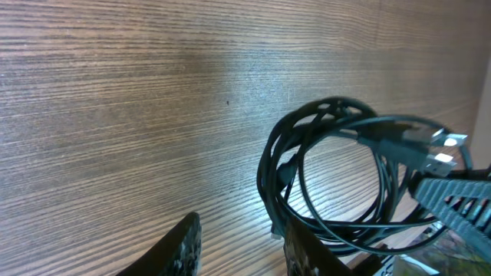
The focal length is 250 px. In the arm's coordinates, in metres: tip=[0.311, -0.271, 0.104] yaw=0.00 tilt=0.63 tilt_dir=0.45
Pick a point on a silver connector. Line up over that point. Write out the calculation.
Silver connector: at (439, 165)
Where the gripper would land: (160, 157)
Gap right in the picture ≈ 0.118 m
Gap up in the picture ≈ 0.010 m (measured parallel to the ground, though from here the point appears below the landing spot)
Picture right, in the arm's axes = (cos(yaw), sin(yaw)) = (cos(0.00), sin(0.00)) = (1.000, 0.000)
Picture up, in the arm's axes = (-sin(yaw), cos(yaw)) = (0.000, 1.000)
Move = gap right * picture right + gap up * picture up = 0.118 * (1.000, 0.000) + 0.010 * (0.000, 1.000) = (0.118, 0.010) m
Target = tip + move = (0.311, -0.271) + (0.118, 0.010) = (0.429, -0.261) m
Length of the move = sqrt(0.118^2 + 0.010^2) = 0.118 m
Already lined up (within 0.02 m)? 0.118 >= 0.02, so no
